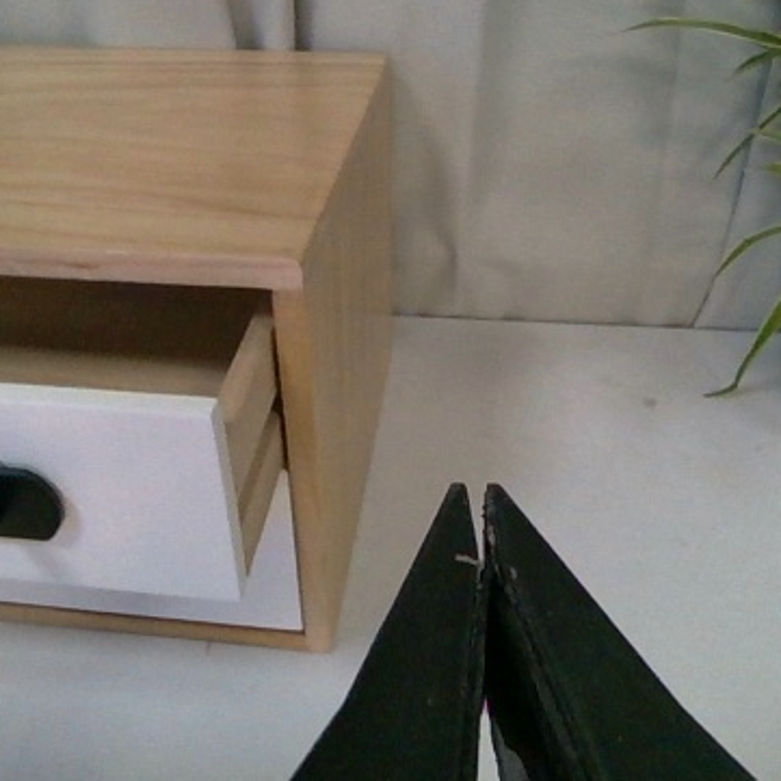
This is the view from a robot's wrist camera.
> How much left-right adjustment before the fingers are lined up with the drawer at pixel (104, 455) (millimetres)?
About 90 mm left, I think.
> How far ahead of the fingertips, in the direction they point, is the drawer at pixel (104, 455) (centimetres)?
12.1 cm in the pointing direction.
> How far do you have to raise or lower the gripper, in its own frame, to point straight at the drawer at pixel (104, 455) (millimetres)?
Move 93 mm down.
